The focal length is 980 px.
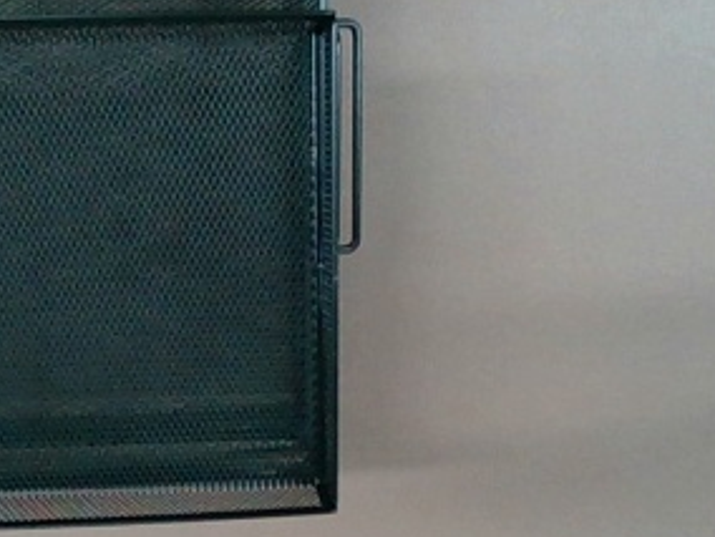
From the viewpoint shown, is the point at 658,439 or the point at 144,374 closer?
the point at 144,374

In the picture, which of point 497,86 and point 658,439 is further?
point 658,439

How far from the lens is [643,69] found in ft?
1.800

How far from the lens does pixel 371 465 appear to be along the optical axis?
1.825 ft

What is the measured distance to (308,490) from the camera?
40.9 cm

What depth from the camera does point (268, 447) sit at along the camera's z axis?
0.478 meters

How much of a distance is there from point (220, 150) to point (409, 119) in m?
0.103

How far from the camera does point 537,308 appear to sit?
559 mm

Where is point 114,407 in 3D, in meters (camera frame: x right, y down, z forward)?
(-0.131, 0.074, 0.511)

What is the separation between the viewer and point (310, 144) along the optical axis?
1.329 feet

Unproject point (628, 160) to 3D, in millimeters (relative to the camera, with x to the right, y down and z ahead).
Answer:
(143, -56, 555)

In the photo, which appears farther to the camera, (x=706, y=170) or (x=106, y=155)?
(x=706, y=170)

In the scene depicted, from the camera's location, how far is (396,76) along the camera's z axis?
528 millimetres

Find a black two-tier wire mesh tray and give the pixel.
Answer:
(18, 243)

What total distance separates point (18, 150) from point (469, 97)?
23.5 cm

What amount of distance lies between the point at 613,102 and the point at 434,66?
9.8 centimetres

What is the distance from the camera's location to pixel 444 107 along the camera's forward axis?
0.535m

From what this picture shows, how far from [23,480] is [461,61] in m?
0.308
